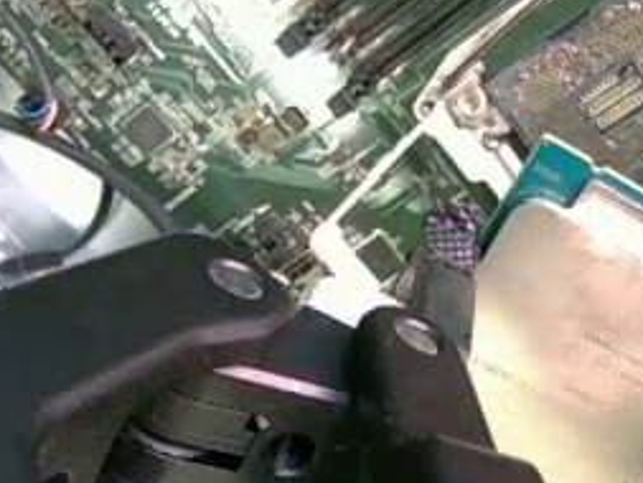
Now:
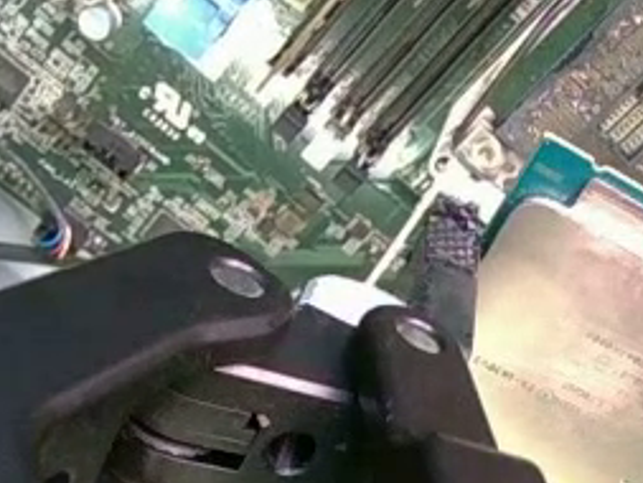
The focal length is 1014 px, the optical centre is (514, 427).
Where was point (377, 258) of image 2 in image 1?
[350, 187]
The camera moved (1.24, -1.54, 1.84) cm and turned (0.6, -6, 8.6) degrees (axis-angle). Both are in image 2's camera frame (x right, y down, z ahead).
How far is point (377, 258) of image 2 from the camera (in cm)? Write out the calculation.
In image 1: (350, 187)
Lens distortion: small
Corrected for the turn = (350, 187) rotated by (-0.6, 6, -8.6) degrees = (425, 220)
Parallax in x = 425 - 377 = 48 px
Pixels from centre = 425 - 514 = -89 px
Depth = (focal length × move right - pixels from centre × move ahead) / parallax = (1014 × 1.24 - (-89) × 1.84) / 48 = (1257.36 - (-163.76)) / 48 = 1421.12 / 48 = 29.6 cm
